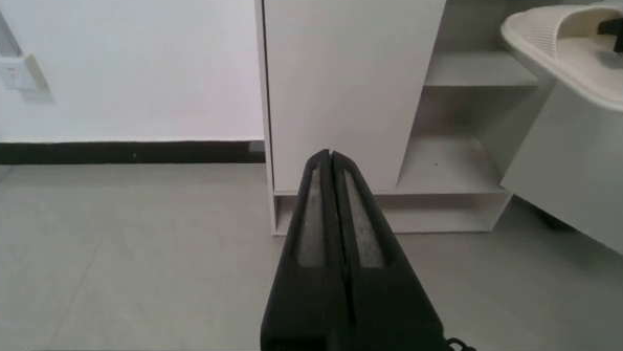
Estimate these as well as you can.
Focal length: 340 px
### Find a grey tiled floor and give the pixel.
(126, 258)

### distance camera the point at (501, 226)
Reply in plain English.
The camera sees the point at (501, 226) at a depth of 81.3 centimeters.

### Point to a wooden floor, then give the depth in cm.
I don't see the wooden floor anywhere in the frame.

